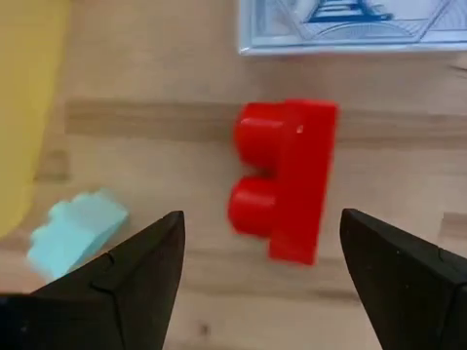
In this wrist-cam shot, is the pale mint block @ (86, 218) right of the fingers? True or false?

False

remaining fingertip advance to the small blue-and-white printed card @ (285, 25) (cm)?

4.2 cm ahead.

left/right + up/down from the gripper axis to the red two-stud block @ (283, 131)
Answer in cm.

The alignment correction needed for the red two-stud block @ (283, 131) in the gripper frame is 0.7 cm to the right and 2.7 cm up.

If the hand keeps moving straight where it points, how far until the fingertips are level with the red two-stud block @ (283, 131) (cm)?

Still 3.2 cm.

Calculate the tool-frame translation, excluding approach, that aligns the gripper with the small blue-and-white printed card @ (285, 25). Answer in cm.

Move the gripper 0.7 cm to the right and 6.7 cm up.

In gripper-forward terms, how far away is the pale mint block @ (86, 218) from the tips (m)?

0.040 m from the fingertips.

